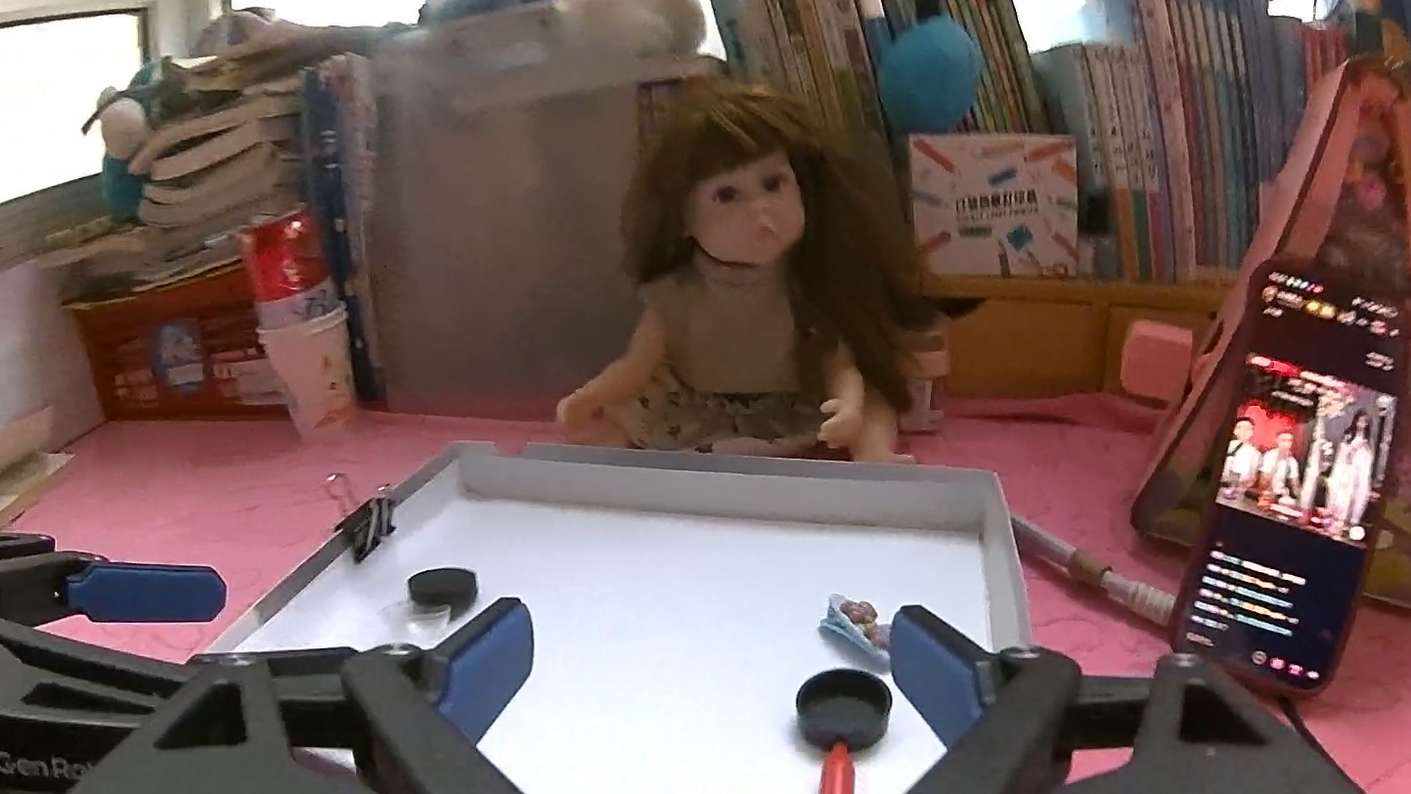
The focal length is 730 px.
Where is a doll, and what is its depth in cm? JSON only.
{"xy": [772, 261], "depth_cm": 41.1}
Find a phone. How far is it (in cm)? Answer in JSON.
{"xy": [1283, 548], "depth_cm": 21.8}
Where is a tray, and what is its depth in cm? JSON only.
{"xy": [675, 583], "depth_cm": 33.0}
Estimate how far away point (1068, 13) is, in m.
0.467
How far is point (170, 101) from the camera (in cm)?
55.1
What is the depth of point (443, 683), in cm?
9.4
